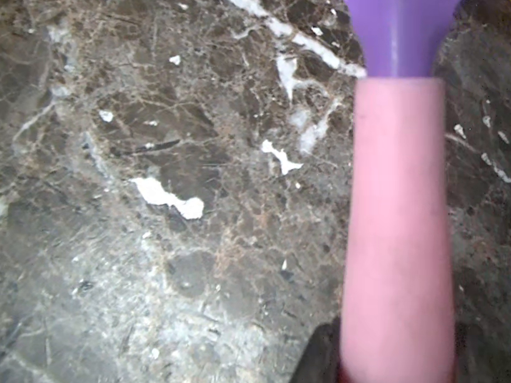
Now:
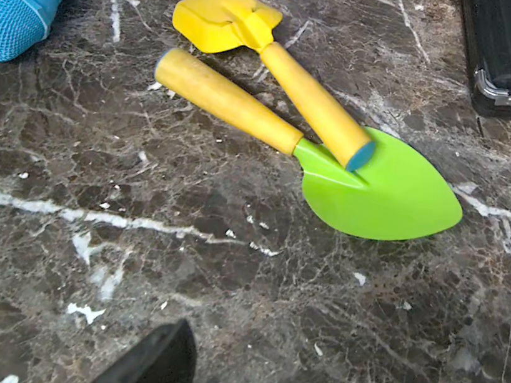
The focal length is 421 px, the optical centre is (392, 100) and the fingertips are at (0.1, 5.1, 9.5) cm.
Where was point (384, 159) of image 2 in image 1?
out of view
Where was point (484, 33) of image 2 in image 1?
out of view
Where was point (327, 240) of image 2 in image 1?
out of view
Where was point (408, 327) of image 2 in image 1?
out of view
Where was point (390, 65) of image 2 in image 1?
out of view
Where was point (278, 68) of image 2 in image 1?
out of view
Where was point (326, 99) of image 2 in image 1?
out of view
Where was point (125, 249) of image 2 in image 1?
[333, 98]
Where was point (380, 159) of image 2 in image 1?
out of view
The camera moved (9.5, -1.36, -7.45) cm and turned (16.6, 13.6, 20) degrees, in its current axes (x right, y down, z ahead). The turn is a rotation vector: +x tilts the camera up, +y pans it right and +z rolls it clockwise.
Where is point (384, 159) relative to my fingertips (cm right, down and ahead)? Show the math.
Match in image 1: out of view, so can't triangulate
Depth ≈ 28.1 cm
Right of the camera ≈ -0.5 cm
Down from the camera ≈ 3.6 cm
From the fingertips = (right, down, depth) − fingertips = (-0.5, 3.6, 28.1) − (0.1, 5.1, 9.5) = (-0.6, -1.5, 18.6) cm
Would the fingertips close on that exact spot? no
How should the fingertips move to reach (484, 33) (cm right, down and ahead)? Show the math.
Match in image 1: out of view, so can't triangulate
Depth ≈ 32.6 cm
Right of the camera ≈ 7.2 cm
Down from the camera ≈ -4.8 cm
From the fingertips = (right, down, depth) − fingertips = (7.2, -4.8, 32.6) − (0.1, 5.1, 9.5) = (7.1, -9.9, 23.1) cm
Would the fingertips close on that exact spot? no
